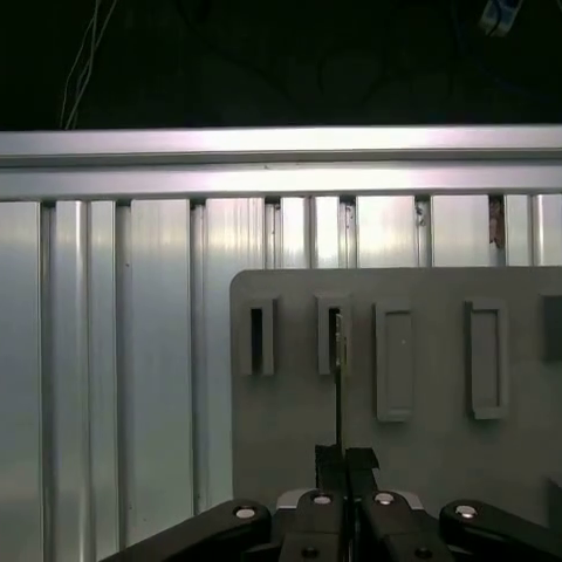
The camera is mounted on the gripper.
From this photo, how wide is the narrow slotted block @ (487, 351)? Measure in mm. Roughly is fine. Answer in JSON.
=> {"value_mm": 20}
what length is the narrow slotted block @ (487, 351)
Measure in mm. Roughly is fine. Answer in JSON.
=> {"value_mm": 58}
What depth would a depth sensor at the camera report for the narrow slotted block @ (487, 351)? Measure in mm. Roughly is fine. Answer in JSON.
=> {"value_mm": 228}
